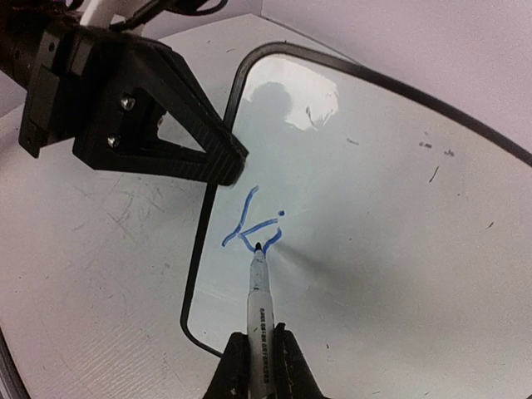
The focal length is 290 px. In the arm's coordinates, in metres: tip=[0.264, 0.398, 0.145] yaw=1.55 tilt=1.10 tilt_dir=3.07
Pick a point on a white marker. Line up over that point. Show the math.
White marker: at (258, 295)
Going straight down, the gripper lands at: (266, 345)
Gap right in the image ≈ -0.003 m
Gap up in the image ≈ 0.018 m
Image right, in the arm's axes = (cos(yaw), sin(yaw)) = (cos(1.55), sin(1.55)) = (0.021, 1.000)
Image up, in the arm's axes = (-sin(yaw), cos(yaw)) = (-1.000, 0.021)
Move = gap right × image right + gap up × image up = -0.003 × (0.021, 1.000) + 0.018 × (-1.000, 0.021) = (-0.018, -0.003) m
Goal = tip + move = (0.264, 0.398) + (-0.018, -0.003) = (0.246, 0.395) m
Distance to move = √((-0.018)² + (-0.003)²) = 0.018 m
Lined up before moving (within 0.02 m)? 0.018 < 0.02, so yes
